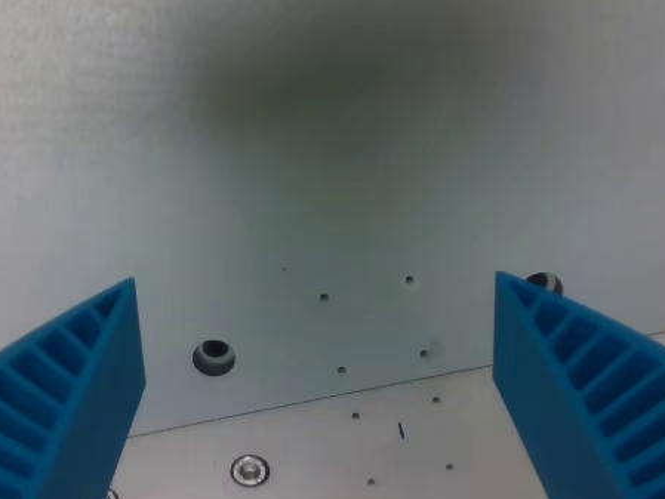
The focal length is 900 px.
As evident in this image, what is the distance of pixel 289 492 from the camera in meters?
0.416

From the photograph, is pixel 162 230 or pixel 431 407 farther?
pixel 431 407

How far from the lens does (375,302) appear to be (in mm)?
379

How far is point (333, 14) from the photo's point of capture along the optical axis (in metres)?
0.329

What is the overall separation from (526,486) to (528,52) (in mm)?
201

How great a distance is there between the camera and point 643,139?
35.5 cm

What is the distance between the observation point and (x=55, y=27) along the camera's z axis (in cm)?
32.5

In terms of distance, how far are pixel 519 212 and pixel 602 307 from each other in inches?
2.30

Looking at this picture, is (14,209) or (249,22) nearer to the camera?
(249,22)

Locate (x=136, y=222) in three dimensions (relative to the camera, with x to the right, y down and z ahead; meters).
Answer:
(-0.078, -0.011, 0.359)

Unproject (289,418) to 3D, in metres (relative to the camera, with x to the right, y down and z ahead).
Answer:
(-0.019, 0.075, 0.400)

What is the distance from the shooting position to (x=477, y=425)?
1.331ft

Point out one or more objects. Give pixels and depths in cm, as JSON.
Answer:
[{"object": "pale grey metal plate", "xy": [52, 120], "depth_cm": 34.0}]

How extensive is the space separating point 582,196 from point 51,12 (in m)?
0.215

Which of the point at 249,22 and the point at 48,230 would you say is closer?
the point at 249,22

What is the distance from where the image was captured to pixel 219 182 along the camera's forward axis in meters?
0.353

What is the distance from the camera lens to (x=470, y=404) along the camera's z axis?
1.316 ft

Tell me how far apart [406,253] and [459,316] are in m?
0.038
